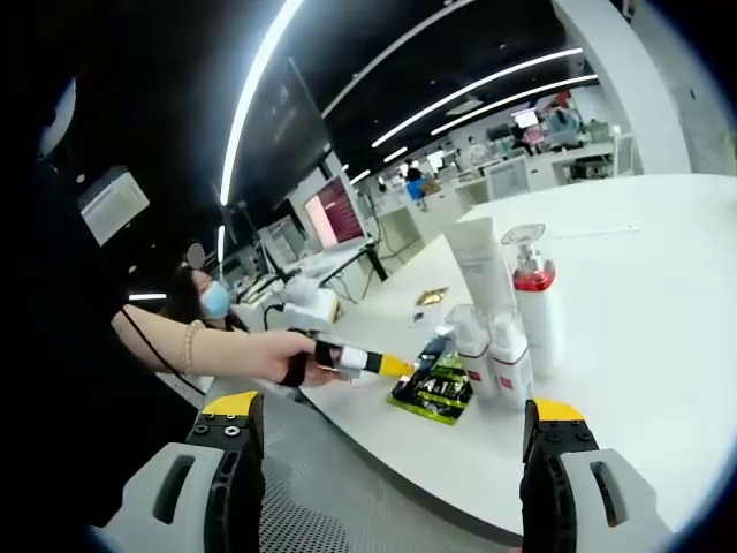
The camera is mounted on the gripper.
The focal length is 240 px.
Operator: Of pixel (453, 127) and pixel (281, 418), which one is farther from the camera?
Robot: pixel (453, 127)
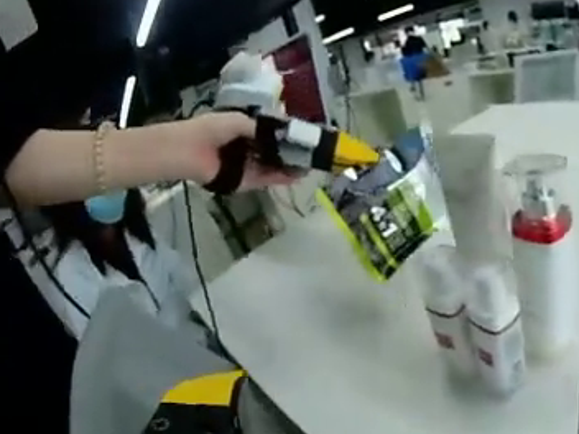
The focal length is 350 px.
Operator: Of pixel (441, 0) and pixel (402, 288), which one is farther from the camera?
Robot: pixel (441, 0)
